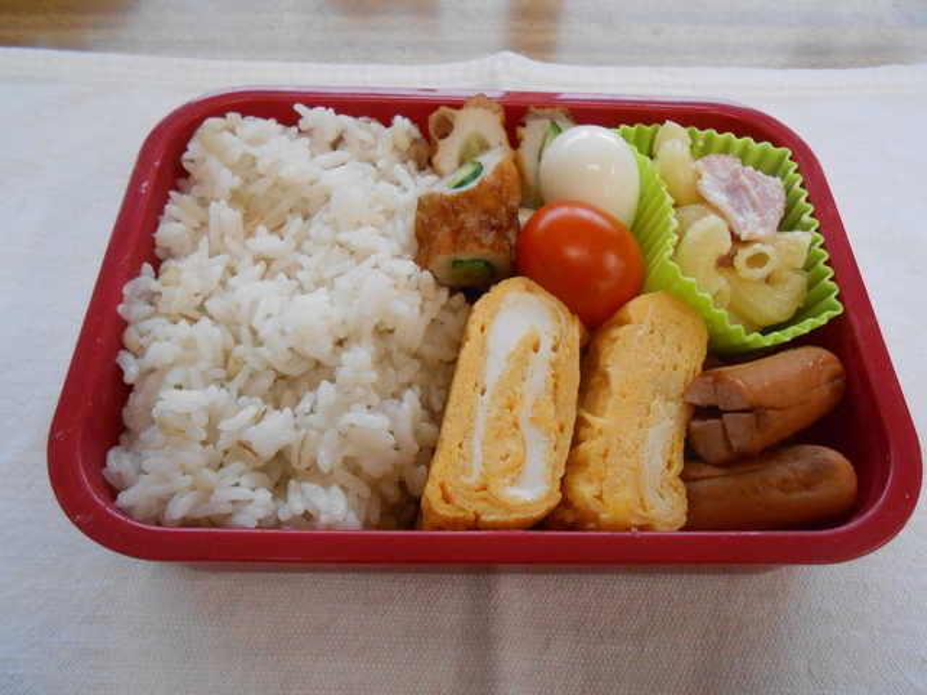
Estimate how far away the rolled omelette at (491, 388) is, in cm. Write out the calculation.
Opposite edges: (535, 283), (472, 529)
Physical size ≈ 6.1 cm
Size in pixels = √((535 − 472)² + (529 − 283)²) = 254 px
Focal length ≈ 700 px
Depth = focal length × physical size ÷ size in pixels = 700 × 6.1 ÷ 254 = 16.8 cm
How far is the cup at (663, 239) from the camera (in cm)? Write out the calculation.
Opposite edges: (728, 132), (728, 354)
Physical size ≈ 6.0 cm
Size in pixels = 354 − 132 = 222 px
Depth = focal length × physical size ÷ size in pixels = 700 × 6.0 ÷ 222 = 18.9 cm
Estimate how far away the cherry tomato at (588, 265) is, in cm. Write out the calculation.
Opposite edges: (532, 215), (635, 297)
Physical size ≈ 3.3 cm
Size in pixels = √((635 − 532)² + (297 − 215)²) = 132 px
Depth = focal length × physical size ÷ size in pixels = 700 × 3.3 ÷ 132 = 17.5 cm
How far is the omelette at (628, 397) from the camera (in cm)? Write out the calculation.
Opposite edges: (645, 293), (616, 531)
Physical size ≈ 5.8 cm
Size in pixels = √((645 − 616)² + (531 − 293)²) = 240 px
Depth = focal length × physical size ÷ size in pixels = 700 × 5.8 ÷ 240 = 16.9 cm
